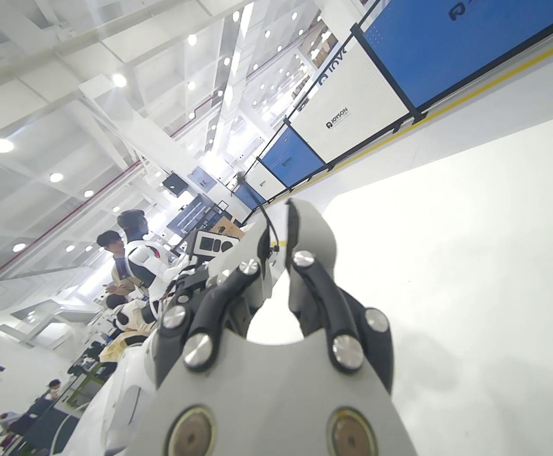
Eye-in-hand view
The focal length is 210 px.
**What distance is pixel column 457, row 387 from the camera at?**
Roughly 0.19 m.

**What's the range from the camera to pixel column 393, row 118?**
Roughly 2.20 m.

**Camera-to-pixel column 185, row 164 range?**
Roughly 5.06 m.

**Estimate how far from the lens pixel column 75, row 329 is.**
Roughly 5.30 m.

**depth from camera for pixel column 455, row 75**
Roughly 1.70 m.

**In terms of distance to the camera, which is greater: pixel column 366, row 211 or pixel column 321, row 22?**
Pixel column 321, row 22.

